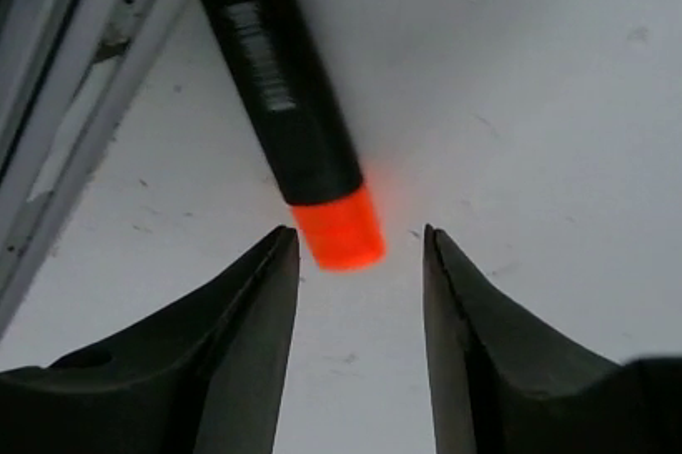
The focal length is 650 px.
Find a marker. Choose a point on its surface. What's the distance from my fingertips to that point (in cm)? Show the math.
Where the fingertips would meet: at (358, 238), depth ≈ 14.9 cm
Marker: at (250, 2), depth ≈ 16.8 cm
Ahead = object depth - fingertip depth = 16.8 - 14.9 = 1.9 cm
Right of the fingertips ≈ -2.9 cm
Down from the fingertips ≈ -5.9 cm
Straight-line distance = sqrt(ahead^2 + right^2 + down^2) = sqrt(1.9^2 + (-2.9)^2 + (-5.9)^2) = 6.8 cm
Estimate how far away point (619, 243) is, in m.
0.236
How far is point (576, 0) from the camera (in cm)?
17.6
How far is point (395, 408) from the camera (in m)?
0.318
